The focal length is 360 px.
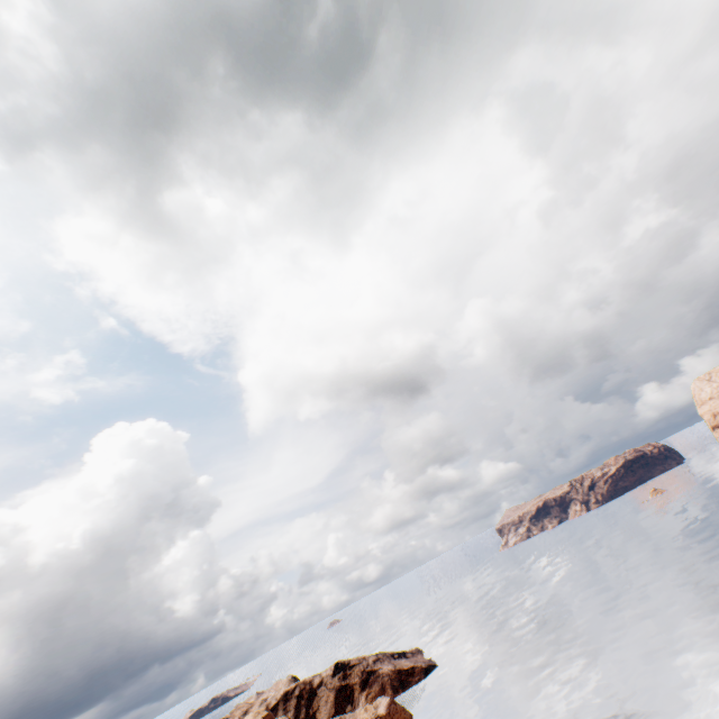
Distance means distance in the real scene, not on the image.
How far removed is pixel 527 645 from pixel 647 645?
24.7 meters

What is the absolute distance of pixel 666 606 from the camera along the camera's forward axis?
53375 millimetres

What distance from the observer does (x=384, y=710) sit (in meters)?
48.2

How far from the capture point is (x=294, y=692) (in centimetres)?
7812

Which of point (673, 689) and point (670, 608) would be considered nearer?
point (673, 689)

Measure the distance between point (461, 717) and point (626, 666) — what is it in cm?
2483

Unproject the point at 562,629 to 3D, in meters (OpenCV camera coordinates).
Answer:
(36.03, 48.01, 63.88)

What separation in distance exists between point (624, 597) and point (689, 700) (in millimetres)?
34044

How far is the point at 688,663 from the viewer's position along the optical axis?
3953cm

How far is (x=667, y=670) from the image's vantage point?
1580 inches

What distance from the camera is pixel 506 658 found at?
64250 millimetres

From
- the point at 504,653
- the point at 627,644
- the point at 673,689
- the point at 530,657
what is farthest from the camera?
the point at 504,653

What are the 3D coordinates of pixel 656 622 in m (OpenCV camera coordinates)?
(41.69, 36.96, 50.44)

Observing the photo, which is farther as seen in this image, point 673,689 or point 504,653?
point 504,653

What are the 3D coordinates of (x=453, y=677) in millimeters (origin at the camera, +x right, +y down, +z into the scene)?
(17776, 60354, 68125)

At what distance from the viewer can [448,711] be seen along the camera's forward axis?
56625 millimetres

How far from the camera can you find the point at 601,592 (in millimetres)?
70812

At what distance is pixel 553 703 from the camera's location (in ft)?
148

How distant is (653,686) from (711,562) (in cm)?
3343

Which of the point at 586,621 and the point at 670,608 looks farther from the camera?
the point at 586,621

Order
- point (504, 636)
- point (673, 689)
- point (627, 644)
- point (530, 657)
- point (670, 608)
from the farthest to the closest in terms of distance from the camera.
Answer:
point (504, 636) > point (530, 657) > point (670, 608) > point (627, 644) > point (673, 689)

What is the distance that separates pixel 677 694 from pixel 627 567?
48.7 meters

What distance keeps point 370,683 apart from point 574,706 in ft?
163
